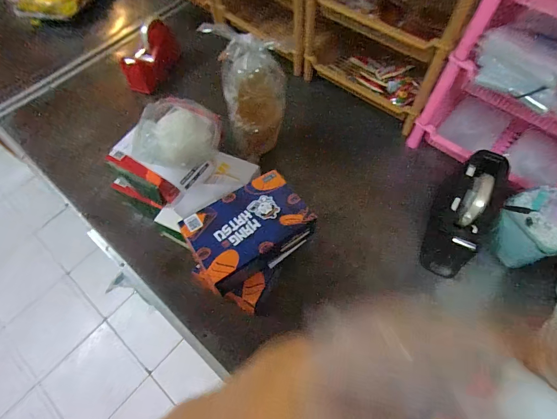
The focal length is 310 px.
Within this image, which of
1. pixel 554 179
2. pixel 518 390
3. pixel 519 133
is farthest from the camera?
pixel 519 133

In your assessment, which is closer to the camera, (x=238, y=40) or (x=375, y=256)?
(x=238, y=40)

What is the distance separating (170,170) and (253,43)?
0.780 ft

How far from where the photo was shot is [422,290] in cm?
53.0

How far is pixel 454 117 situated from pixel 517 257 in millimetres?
337

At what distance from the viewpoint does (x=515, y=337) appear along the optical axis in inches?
18.26

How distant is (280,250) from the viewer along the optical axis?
0.473 metres

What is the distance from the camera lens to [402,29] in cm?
58.4

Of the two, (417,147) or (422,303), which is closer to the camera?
(422,303)

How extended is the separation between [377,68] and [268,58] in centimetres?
34.5

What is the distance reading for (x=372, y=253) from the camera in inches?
22.67

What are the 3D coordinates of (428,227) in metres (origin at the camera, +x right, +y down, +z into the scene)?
(0.268, 0.032, 0.558)

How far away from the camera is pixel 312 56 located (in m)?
0.690

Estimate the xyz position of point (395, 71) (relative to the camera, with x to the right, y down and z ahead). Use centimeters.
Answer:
(27.0, -31.8, 72.5)

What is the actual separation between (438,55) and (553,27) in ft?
0.494

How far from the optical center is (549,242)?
454mm

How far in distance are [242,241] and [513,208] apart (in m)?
0.419

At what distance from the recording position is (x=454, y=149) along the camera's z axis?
592 mm

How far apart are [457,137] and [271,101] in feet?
1.359

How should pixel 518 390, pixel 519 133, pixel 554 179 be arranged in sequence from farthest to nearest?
pixel 519 133 > pixel 554 179 > pixel 518 390

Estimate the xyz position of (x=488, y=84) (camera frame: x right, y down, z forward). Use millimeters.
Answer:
(305, -180, 454)

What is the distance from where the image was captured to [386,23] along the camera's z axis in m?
0.591

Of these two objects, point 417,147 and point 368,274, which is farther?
point 417,147
